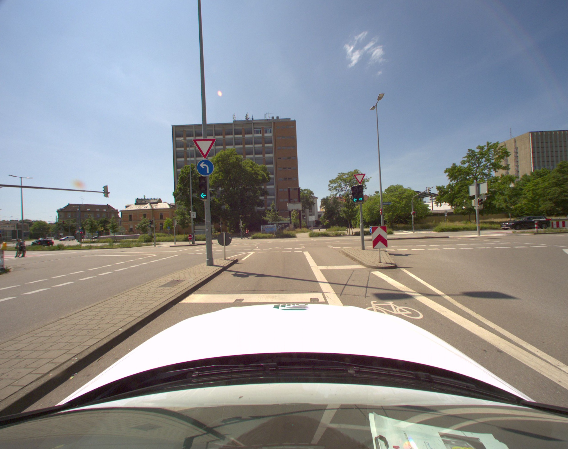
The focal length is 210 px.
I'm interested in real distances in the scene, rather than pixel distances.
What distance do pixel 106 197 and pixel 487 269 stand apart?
28.0m

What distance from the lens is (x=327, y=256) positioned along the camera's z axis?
9436mm

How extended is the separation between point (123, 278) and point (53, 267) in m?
8.08

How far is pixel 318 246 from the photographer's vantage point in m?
14.0

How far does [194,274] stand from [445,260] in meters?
8.75

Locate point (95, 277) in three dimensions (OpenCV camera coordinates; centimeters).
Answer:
(-674, 185, 743)

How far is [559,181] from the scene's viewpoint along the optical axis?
40113 mm

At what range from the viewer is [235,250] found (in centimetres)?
1395

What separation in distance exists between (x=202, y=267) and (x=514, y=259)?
10.8m

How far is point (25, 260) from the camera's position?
15659 mm

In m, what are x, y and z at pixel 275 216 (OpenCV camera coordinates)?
(-2.16, -1.08, 35.67)

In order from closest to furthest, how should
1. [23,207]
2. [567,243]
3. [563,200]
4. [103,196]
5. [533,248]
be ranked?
1. [533,248]
2. [567,243]
3. [103,196]
4. [23,207]
5. [563,200]

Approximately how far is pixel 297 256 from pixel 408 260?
14.6 feet

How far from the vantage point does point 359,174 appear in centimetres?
1049

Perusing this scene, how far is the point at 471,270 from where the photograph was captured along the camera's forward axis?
6.23m

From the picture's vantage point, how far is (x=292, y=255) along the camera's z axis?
10.2 m

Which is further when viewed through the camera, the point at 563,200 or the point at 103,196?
the point at 563,200

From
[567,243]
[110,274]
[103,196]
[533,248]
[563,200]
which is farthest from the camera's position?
[563,200]

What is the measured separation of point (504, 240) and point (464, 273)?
10312 mm

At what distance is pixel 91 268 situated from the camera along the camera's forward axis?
9349 millimetres

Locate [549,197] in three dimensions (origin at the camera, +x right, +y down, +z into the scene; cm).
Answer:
(5000, -489, 4062)

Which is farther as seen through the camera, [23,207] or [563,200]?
[563,200]
